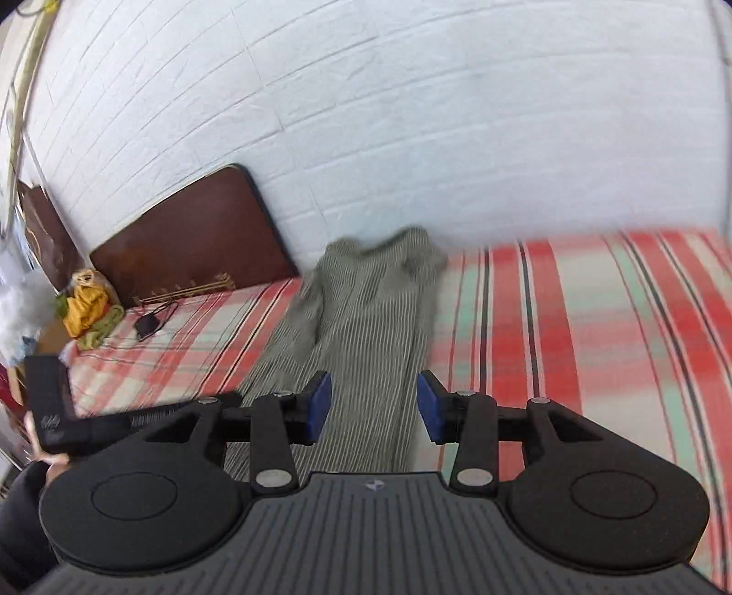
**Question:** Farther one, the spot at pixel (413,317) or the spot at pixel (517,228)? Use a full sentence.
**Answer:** Between the spot at pixel (413,317) and the spot at pixel (517,228), the one lying at greater depth is the spot at pixel (517,228).

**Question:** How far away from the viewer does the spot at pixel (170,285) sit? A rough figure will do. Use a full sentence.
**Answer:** The camera sees the spot at pixel (170,285) at a depth of 79 cm.

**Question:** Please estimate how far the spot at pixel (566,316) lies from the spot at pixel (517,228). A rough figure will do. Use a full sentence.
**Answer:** In the real scene, the spot at pixel (566,316) and the spot at pixel (517,228) are separated by 18 cm, point to point.

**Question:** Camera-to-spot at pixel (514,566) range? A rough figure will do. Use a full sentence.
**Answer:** By my estimate, the spot at pixel (514,566) is 3 cm from the camera.

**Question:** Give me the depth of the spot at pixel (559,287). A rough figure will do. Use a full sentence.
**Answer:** The estimated depth of the spot at pixel (559,287) from the camera is 32 cm.

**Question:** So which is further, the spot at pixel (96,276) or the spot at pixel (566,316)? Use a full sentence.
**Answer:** Comparing the spot at pixel (96,276) with the spot at pixel (566,316), the object at greater depth is the spot at pixel (96,276).

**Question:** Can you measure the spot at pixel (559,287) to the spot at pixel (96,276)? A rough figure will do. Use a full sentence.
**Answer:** The spot at pixel (96,276) lies at a distance from the spot at pixel (559,287) of about 127 cm.

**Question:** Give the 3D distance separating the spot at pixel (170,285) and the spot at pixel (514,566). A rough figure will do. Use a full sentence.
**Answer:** As the crow flies, the spot at pixel (170,285) to the spot at pixel (514,566) is 94 cm.

